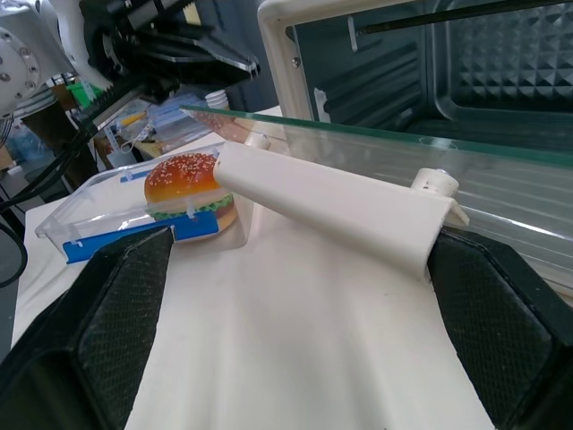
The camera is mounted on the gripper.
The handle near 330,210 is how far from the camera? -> Roughly 116 millimeters.
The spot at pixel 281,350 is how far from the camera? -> Roughly 225 millimeters.
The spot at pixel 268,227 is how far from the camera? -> Roughly 357 millimeters.
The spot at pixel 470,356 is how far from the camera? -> Roughly 75 millimeters.
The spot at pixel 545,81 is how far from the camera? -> Roughly 314 millimeters.
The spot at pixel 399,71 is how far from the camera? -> Roughly 342 millimeters.
